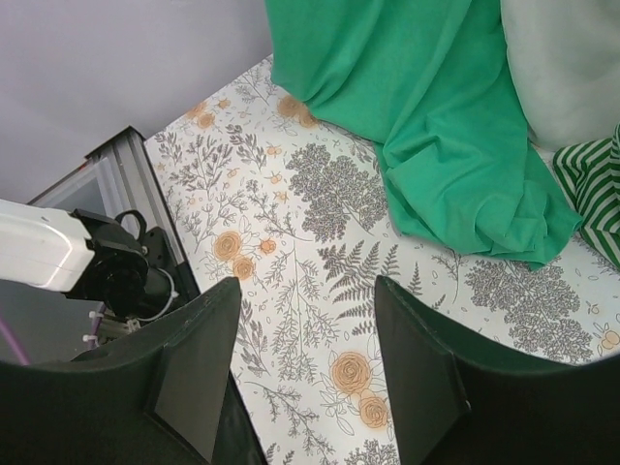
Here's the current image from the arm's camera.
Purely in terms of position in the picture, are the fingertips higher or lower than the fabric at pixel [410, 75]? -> lower
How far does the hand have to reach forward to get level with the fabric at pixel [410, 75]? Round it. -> 0.33 meters
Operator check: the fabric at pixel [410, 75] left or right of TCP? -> right
